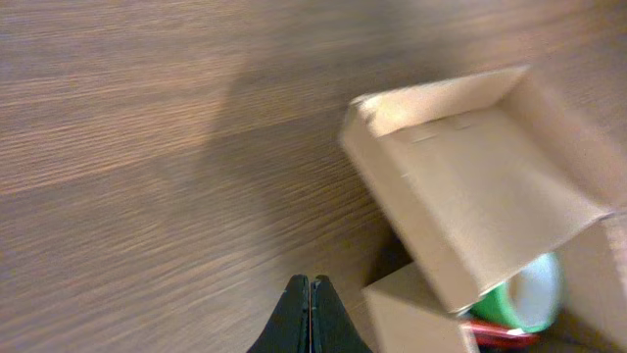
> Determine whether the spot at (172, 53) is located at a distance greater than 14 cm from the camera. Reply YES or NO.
YES
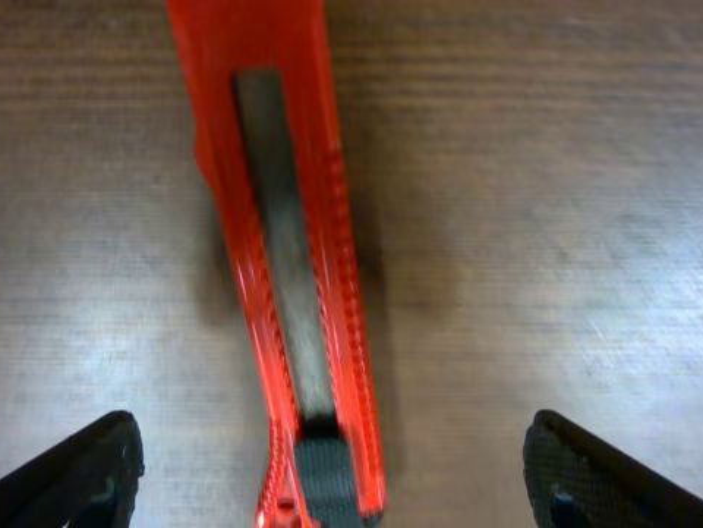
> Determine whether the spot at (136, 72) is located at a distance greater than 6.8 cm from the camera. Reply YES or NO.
YES
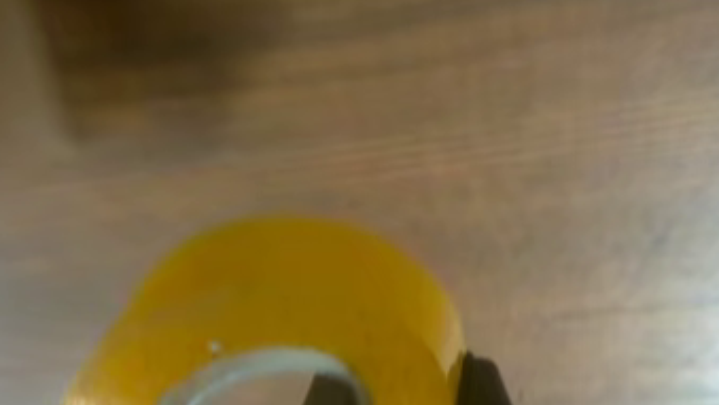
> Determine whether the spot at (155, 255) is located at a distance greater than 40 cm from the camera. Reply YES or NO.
NO
